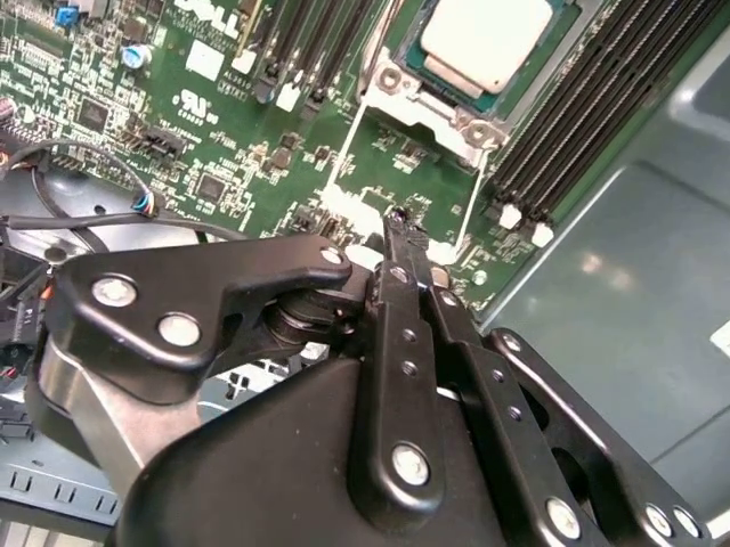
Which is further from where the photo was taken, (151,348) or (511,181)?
(511,181)

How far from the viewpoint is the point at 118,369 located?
66 mm

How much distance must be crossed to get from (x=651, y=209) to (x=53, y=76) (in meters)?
0.260

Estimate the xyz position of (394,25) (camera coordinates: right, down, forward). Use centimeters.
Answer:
(1.2, -10.1, 18.4)

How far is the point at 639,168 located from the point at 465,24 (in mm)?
102

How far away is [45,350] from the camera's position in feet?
0.233

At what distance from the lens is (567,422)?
0.102 metres

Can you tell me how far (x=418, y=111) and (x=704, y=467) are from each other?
16.0cm

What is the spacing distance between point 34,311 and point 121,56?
111 millimetres

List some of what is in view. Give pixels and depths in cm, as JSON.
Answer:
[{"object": "green circuit board", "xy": [378, 171], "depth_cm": 21.7}, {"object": "cpu", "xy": [485, 40], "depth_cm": 18.1}, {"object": "white printed logo", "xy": [217, 17], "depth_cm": 18.1}, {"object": "white sticker", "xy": [203, 60], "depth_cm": 19.0}]

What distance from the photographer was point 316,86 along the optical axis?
0.624ft

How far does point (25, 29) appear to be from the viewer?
18.1cm

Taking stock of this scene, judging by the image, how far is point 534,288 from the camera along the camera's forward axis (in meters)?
0.235

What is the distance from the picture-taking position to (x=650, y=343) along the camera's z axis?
161mm

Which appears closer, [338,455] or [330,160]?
[338,455]

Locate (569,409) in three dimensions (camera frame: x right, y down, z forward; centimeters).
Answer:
(4.7, 3.2, 10.3)

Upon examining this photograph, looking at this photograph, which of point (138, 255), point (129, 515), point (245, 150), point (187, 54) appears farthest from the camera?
point (245, 150)

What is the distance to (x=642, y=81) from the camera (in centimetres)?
19.8
